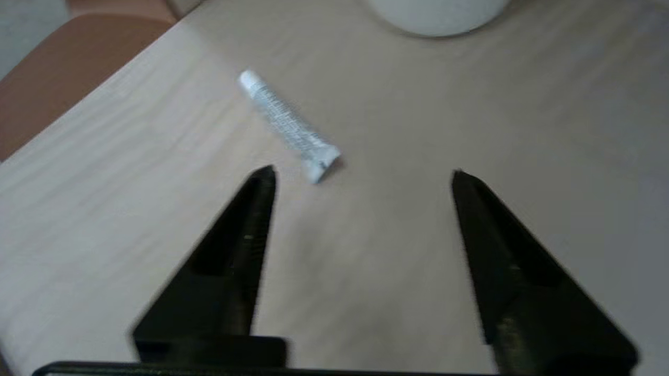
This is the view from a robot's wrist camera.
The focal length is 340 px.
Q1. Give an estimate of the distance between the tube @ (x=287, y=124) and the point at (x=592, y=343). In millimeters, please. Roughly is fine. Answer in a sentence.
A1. Going straight from the tube @ (x=287, y=124) to the point at (x=592, y=343) covers 169 millimetres.

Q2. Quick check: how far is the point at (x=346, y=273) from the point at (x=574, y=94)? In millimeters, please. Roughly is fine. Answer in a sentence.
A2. Going straight from the point at (x=346, y=273) to the point at (x=574, y=94) covers 159 millimetres.

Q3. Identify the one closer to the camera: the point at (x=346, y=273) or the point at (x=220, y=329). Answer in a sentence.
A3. Looking at the point at (x=346, y=273) and the point at (x=220, y=329), the camera sits closer to the point at (x=220, y=329).

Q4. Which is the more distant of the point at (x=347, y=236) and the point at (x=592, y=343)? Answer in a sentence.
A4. Between the point at (x=347, y=236) and the point at (x=592, y=343), the greater distance from the camera belongs to the point at (x=347, y=236).

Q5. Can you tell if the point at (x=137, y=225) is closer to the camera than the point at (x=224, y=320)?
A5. no

